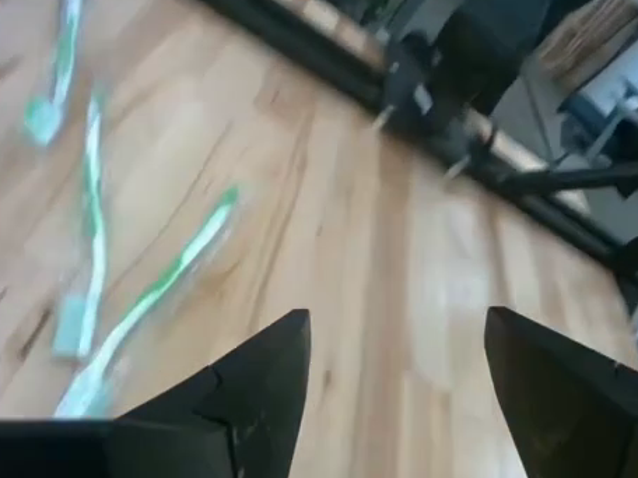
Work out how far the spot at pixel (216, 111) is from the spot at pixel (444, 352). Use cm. The straight-line distance between the spot at pixel (216, 111) and the spot at pixel (444, 352) is 26.6cm.
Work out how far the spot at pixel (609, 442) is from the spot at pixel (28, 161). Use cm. The straight-line distance between the spot at pixel (609, 442) and the spot at pixel (28, 161) is 30.3cm.
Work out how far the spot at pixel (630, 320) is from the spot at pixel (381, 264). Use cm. The straight-line distance between the spot at pixel (630, 320) and the spot at pixel (381, 264) is 40.7cm.
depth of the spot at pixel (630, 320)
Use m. The depth of the spot at pixel (630, 320) is 0.550m.
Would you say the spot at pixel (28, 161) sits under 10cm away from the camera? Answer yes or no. No.
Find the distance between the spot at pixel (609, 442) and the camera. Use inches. The spot at pixel (609, 442) is at a depth of 2.3in.
